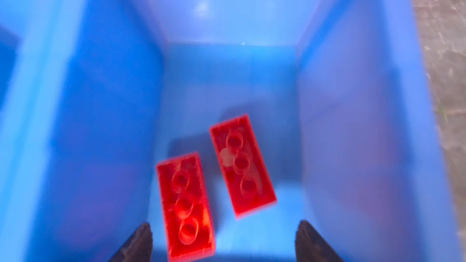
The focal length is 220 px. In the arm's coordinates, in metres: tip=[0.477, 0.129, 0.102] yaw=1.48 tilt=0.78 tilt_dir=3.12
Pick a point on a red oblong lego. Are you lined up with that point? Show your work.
Red oblong lego: at (187, 216)
Going straight down, the gripper lands at: (225, 214)
Error right in the picture ≈ -0.027 m
Error up in the picture ≈ 0.001 m
Picture right, in the arm's axes = (cos(yaw), sin(yaw)) = (cos(1.48), sin(1.48)) = (0.091, 0.996)
Picture up, in the arm's axes = (-sin(yaw), cos(yaw)) = (-0.996, 0.091)
Move = error right · picture right + error up · picture up = -0.027 · (0.091, 0.996) + 0.001 · (-0.996, 0.091) = (-0.003, -0.027) m
New position = tip + move = (0.477, 0.129) + (-0.003, -0.027) = (0.474, 0.102) m
Length of the move = √((-0.003)² + (-0.027)²) = 0.027 m
Lined up (within 0.02 m)? 0.027 ≥ 0.02, so no
